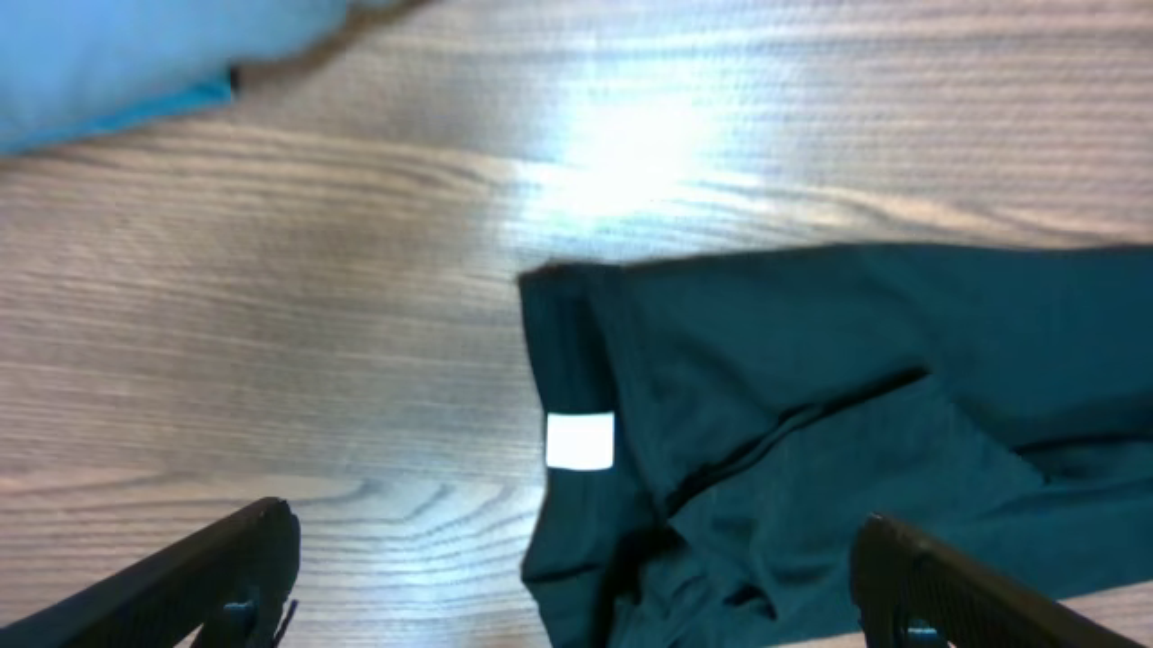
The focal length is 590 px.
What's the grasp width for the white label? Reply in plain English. Close to 3 cm.
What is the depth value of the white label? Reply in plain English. Somewhere near 29 cm.
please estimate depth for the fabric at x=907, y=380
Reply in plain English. I'd estimate 30 cm.
